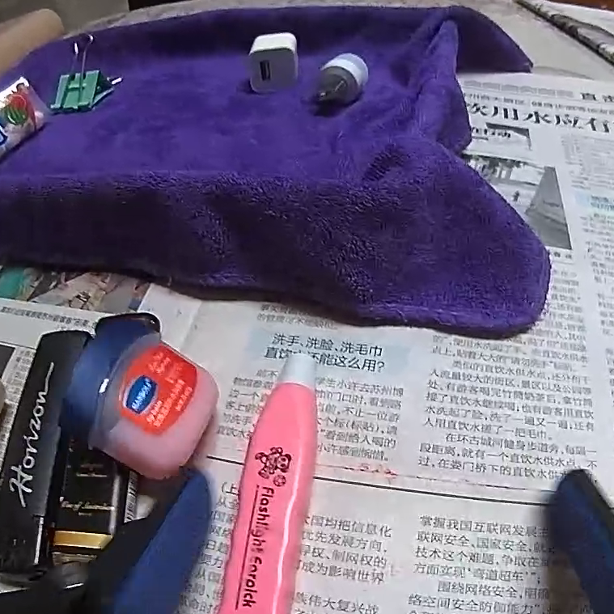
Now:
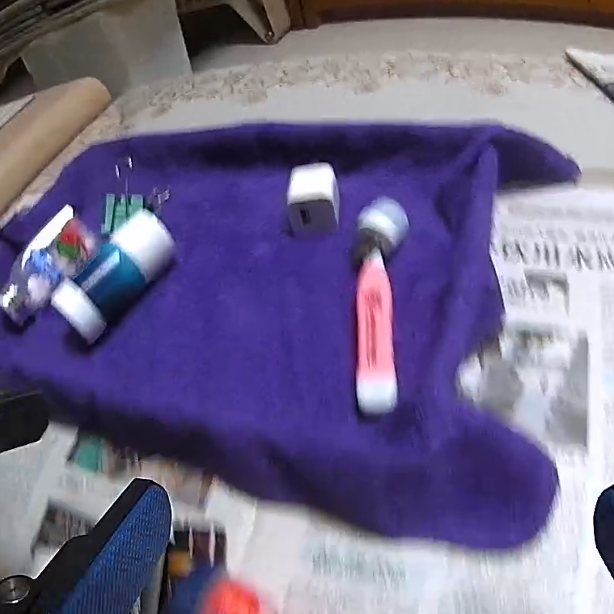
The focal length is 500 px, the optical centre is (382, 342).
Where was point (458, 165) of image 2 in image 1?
[416, 37]
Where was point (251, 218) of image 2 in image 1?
[208, 84]
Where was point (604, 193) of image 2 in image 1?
[556, 77]
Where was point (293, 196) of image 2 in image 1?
[255, 51]
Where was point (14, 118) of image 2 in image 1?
out of view
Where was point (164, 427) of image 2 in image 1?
[105, 203]
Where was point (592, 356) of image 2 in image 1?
[561, 180]
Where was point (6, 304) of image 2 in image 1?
out of view
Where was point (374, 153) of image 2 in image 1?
[332, 37]
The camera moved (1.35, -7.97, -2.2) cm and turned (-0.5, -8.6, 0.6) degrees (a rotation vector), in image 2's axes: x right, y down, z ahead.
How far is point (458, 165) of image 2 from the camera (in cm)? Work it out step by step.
In image 1: (416, 37)
Lens distortion: too large to triangulate
Estimated depth ≈ 26.2 cm
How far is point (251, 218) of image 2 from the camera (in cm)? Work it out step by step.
In image 1: (208, 84)
Lens distortion: too large to triangulate
Estimated depth ≈ 29.0 cm
